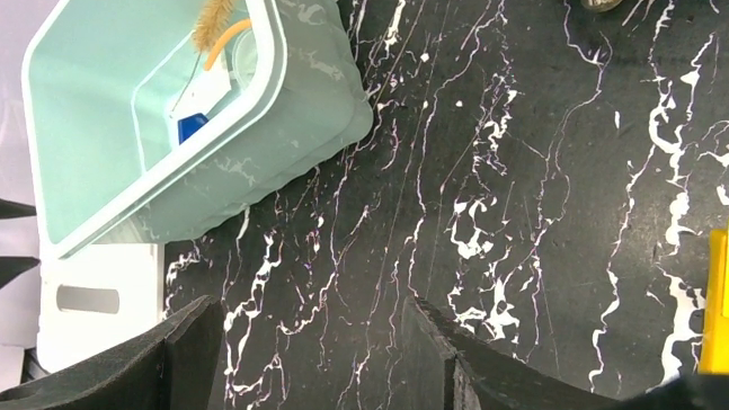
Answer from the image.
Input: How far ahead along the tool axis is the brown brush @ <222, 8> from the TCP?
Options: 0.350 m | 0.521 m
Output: 0.350 m
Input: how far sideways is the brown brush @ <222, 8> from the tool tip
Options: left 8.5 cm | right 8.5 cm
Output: left 8.5 cm
